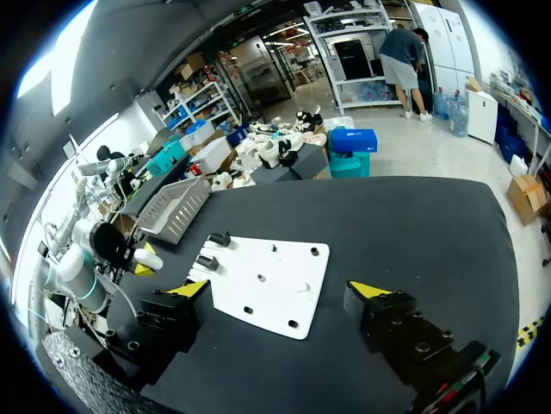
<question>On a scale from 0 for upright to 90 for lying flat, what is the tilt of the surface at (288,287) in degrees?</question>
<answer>89</answer>
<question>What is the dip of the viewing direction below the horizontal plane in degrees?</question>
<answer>39</answer>
